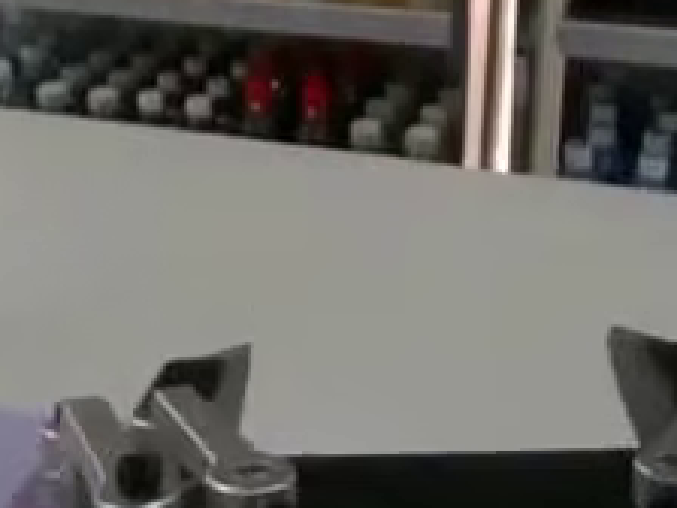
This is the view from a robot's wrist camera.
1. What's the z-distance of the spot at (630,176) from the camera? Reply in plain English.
The spot at (630,176) lies at roughly 113.4 centimeters from the camera.
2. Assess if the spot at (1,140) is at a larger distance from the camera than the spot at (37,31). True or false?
false
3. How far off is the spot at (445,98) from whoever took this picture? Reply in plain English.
The spot at (445,98) appears at a camera distance of 125.5 centimeters.
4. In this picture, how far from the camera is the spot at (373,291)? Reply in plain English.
The spot at (373,291) appears at a camera distance of 47.9 centimeters.
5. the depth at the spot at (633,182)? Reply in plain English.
The camera is separated from the spot at (633,182) by 111.4 centimeters.
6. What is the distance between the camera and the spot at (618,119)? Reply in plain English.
From the lens, the spot at (618,119) is about 121.7 centimeters away.
